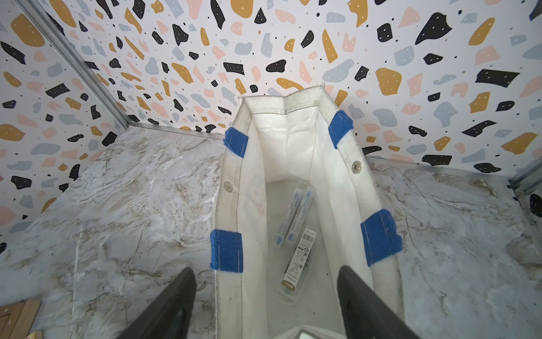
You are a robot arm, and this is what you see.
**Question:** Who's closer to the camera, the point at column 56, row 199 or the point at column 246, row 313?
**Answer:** the point at column 246, row 313

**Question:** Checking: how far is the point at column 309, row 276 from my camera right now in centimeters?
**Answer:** 34.5 centimetres

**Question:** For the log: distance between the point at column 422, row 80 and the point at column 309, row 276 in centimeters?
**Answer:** 40.5 centimetres

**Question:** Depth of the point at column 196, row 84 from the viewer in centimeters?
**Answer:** 53.4 centimetres

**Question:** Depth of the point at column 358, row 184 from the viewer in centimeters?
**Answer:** 20.6 centimetres

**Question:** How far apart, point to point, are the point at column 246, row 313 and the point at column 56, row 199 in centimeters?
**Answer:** 70.1 centimetres

